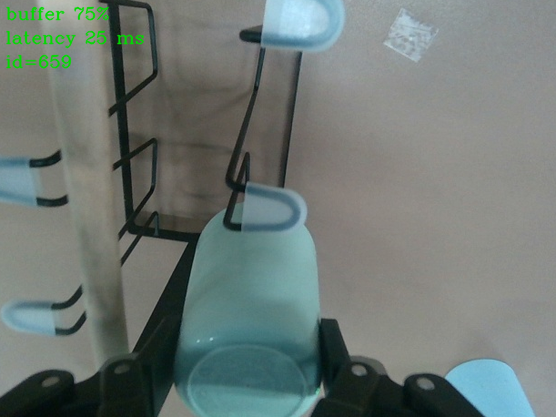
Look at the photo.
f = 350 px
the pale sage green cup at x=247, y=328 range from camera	127 mm
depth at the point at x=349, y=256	321 mm
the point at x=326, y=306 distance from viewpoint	348 mm
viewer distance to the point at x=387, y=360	379 mm
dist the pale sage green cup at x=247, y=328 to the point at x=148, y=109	206 mm
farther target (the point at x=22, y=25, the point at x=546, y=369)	The point at x=546, y=369
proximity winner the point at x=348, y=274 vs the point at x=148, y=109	The point at x=148, y=109
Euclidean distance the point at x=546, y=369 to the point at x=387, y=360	167 mm
